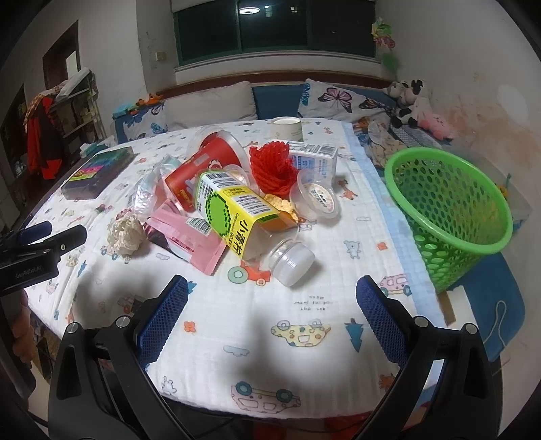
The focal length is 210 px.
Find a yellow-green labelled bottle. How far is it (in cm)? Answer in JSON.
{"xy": [250, 223], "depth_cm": 18.6}
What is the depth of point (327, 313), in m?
0.17
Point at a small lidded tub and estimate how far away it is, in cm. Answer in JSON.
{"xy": [316, 200], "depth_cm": 25.9}
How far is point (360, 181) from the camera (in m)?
0.32
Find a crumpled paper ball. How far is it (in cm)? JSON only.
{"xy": [126, 234], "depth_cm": 20.7}
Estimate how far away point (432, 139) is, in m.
0.81
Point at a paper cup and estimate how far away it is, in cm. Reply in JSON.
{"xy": [287, 129], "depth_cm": 32.0}
